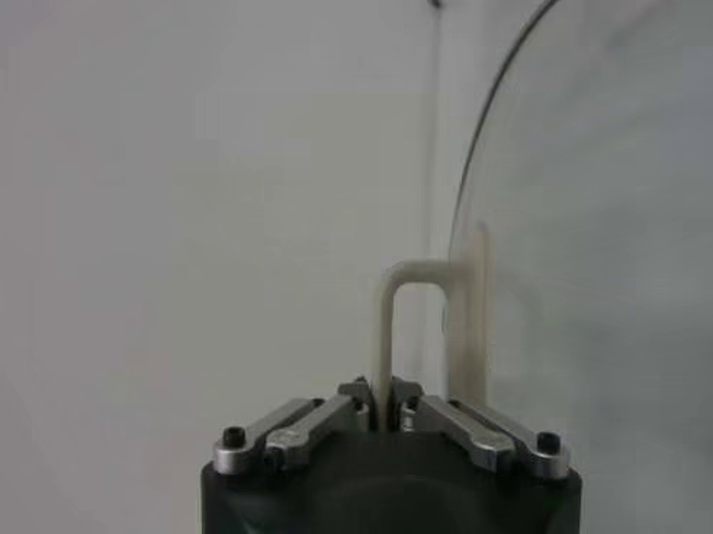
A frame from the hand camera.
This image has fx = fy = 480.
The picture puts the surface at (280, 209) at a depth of 57 cm.
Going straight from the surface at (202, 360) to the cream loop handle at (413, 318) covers 25 cm.
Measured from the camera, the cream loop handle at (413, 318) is 56 cm away.
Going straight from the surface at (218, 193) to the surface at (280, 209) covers 7 cm.
